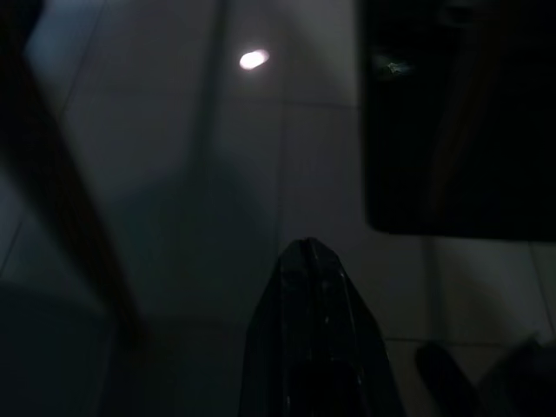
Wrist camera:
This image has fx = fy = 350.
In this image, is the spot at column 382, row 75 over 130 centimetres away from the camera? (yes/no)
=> No.
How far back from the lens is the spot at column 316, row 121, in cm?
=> That's 88 centimetres.
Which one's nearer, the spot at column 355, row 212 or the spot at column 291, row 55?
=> The spot at column 355, row 212 sits closer.
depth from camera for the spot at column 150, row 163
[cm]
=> Maybe 82 centimetres.
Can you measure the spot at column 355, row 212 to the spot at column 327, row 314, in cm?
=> Somewhere around 74 centimetres.
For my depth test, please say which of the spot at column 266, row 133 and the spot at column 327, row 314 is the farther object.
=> It would be the spot at column 266, row 133.
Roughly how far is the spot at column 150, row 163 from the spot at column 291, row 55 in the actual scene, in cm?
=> Looks like 48 centimetres.
